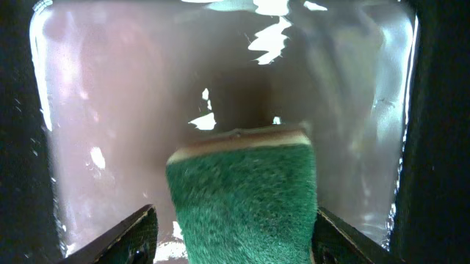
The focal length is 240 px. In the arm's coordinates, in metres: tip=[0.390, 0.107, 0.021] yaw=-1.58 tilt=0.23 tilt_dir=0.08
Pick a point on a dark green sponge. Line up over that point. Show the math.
Dark green sponge: pixel (244, 190)
Spot straight below the gripper: (232, 218)
Error right in the image ≈ 0.005 m
Error up in the image ≈ 0.016 m
Image right, in the arm's axes = (cos(yaw), sin(yaw)) = (cos(-1.58), sin(-1.58)) = (-0.009, -1.000)
Image up, in the arm's axes = (-sin(yaw), cos(yaw)) = (1.000, -0.009)
Move = error right · image right + error up · image up = 0.005 · (-0.009, -1.000) + 0.016 · (1.000, -0.009) = (0.016, -0.005) m
New position = tip + move = (0.390, 0.107) + (0.016, -0.005) = (0.406, 0.102) m
Length of the move = √(0.016² + (-0.005)²) = 0.017 m
Lined up before the move (within 0.02 m)? 0.017 < 0.02, so yes
